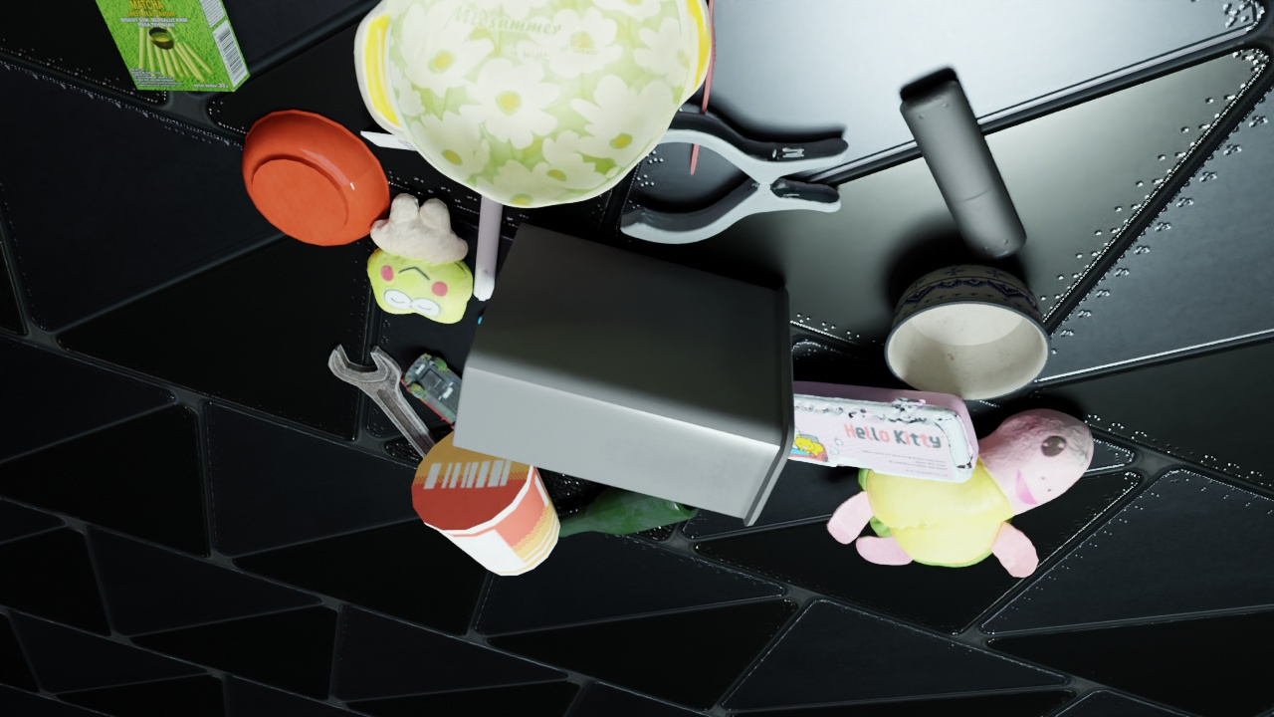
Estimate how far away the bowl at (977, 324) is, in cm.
69.0
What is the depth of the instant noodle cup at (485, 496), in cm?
92.5
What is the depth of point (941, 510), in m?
0.762
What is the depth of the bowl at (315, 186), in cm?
73.0
